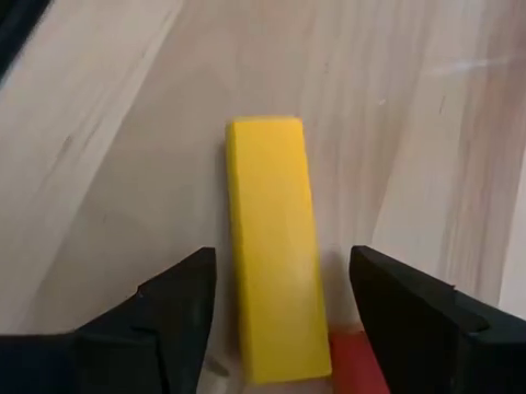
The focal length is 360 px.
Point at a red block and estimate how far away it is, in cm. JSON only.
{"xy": [357, 361], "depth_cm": 10.0}
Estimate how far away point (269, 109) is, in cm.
12.5
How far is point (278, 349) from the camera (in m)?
0.094
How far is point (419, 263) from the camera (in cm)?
11.7
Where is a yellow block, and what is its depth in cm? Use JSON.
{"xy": [275, 251], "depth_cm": 10.0}
